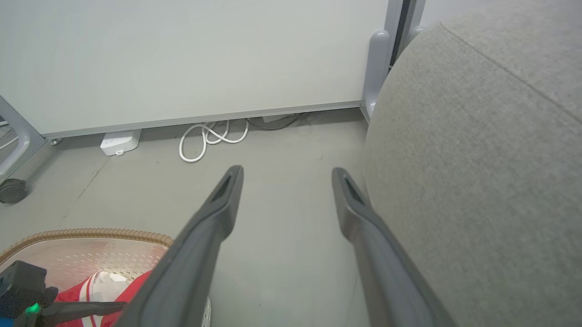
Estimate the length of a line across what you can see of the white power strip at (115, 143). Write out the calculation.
Real size ~ 10.2 cm
Edge pixels: (100, 145), (138, 141)
Apparent size = sqrt((138 - 100)**2 + (145 - 141)**2) = 38 px
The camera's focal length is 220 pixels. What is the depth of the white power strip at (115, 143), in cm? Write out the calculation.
Distance = focal length * real size / apparent size = 220 * 10.2 / 38 = 59.1 cm
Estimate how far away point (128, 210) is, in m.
0.49
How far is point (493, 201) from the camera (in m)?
0.11
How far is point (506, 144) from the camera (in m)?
0.11
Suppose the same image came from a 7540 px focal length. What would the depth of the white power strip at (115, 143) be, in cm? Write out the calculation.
Distance = focal length * real size / apparent size = 7540 * 10.2 / 38 = 2023.9 cm
